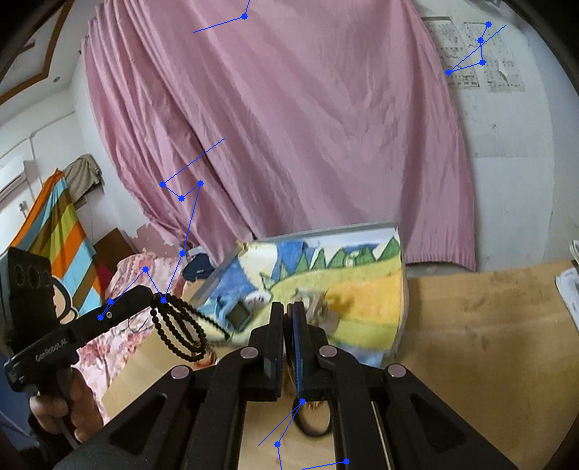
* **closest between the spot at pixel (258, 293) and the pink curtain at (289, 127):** the spot at pixel (258, 293)
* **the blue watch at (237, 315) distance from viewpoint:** 312 millimeters
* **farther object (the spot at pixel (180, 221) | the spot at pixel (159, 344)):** the spot at pixel (180, 221)
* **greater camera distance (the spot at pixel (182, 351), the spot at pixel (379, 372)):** the spot at pixel (182, 351)
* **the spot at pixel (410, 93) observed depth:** 445 millimeters
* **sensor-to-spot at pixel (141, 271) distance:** 1649 millimeters
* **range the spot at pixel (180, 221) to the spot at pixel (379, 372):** 1317 millimeters
